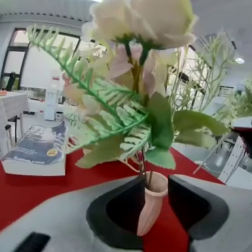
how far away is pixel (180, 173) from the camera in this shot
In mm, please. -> That's 329 mm.
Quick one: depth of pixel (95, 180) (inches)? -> The depth is 10.3 in.
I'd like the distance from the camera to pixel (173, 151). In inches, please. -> About 20.9 in.
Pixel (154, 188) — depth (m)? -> Looks like 0.127 m.
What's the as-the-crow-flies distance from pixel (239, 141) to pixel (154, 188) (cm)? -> Close to 56.8 cm.
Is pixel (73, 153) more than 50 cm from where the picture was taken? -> No.
